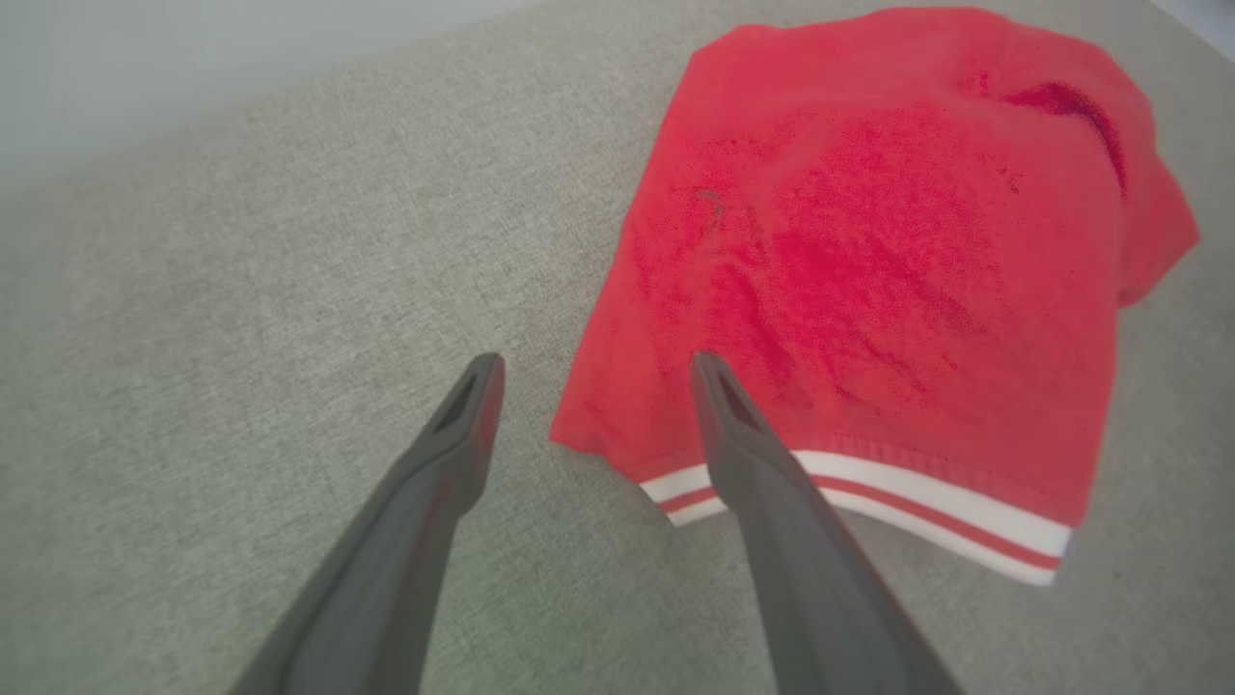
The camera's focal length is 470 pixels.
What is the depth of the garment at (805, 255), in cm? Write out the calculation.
Real size ≈ 15.3 cm
Endpoints: (636, 194), (1114, 368)
Size in the image = √((1114 - 636)² + (368 - 194)²) = 509 px
Distance = focal length × real size / size in the image = 470 × 15.3 / 509 = 14.1 cm
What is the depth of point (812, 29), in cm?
18.9
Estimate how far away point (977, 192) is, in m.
0.13
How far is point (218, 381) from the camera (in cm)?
15.0
